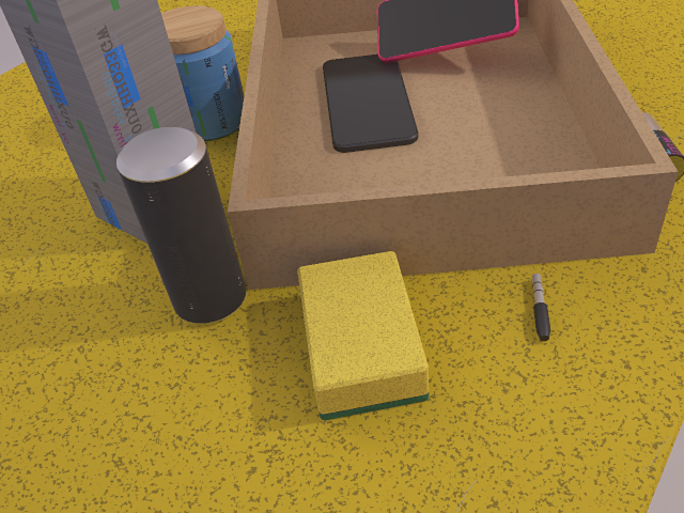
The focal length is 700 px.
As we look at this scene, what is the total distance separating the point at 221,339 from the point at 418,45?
37.9cm

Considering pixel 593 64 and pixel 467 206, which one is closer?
pixel 467 206

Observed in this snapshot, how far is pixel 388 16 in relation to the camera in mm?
724

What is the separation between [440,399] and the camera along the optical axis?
434 millimetres

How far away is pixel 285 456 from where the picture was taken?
1.369ft

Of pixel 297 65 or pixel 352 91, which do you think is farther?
pixel 297 65

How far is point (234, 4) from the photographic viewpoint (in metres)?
0.884

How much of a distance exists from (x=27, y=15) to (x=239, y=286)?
0.221 metres

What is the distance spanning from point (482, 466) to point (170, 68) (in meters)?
0.346

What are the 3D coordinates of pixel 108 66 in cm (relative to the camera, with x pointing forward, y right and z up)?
(47.1, -15.3, 12.5)

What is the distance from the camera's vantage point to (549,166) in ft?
1.922

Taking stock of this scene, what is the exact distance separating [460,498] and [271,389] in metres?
0.138

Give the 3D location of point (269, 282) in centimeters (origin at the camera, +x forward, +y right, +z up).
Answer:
(51.6, -5.2, -1.9)

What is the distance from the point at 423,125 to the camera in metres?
0.648

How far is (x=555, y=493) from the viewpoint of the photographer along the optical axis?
1.253 ft

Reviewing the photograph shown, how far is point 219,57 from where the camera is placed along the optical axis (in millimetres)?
616
